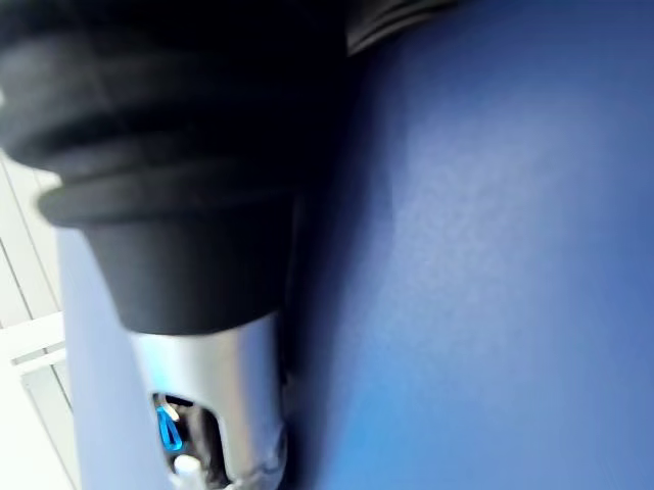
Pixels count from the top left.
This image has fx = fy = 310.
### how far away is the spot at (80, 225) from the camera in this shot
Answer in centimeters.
Approximately 8.5cm.

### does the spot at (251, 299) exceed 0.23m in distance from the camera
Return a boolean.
False

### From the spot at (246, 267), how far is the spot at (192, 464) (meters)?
Approximately 0.075m.

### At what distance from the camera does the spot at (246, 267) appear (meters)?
Approximately 0.091m.

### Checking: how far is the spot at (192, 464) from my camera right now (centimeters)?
Approximately 10.7cm.

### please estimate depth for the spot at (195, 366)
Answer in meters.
Approximately 0.095m.

